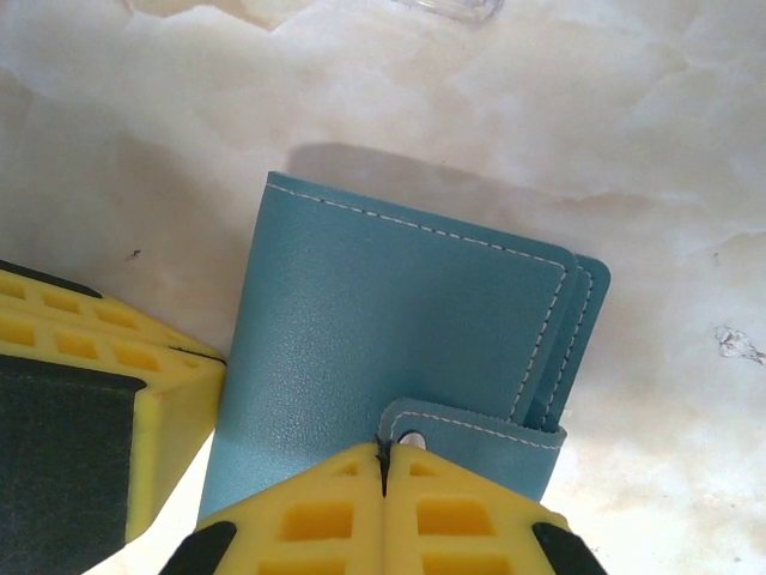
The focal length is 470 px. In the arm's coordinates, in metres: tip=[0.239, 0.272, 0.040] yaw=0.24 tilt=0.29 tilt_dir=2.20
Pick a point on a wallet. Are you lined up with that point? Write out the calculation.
Wallet: pixel (383, 300)
Where the gripper would land: (391, 444)
Offset right in the image ≈ -0.002 m
Offset up in the image ≈ 0.031 m
Image right, in the arm's axes = (cos(yaw), sin(yaw)) = (cos(0.24), sin(0.24)) = (0.971, 0.238)
Image up, in the arm's axes = (-sin(yaw), cos(yaw)) = (-0.238, 0.971)
Move = offset right × image right + offset up × image up = -0.002 × (0.971, 0.238) + 0.031 × (-0.238, 0.971) = (-0.009, 0.030) m
New position = tip + move = (0.239, 0.272) + (-0.009, 0.030) = (0.230, 0.302) m
Length of the move = √((-0.009)² + 0.030²) = 0.031 m
Lined up (within 0.02 m)? 0.031 ≥ 0.02, so no
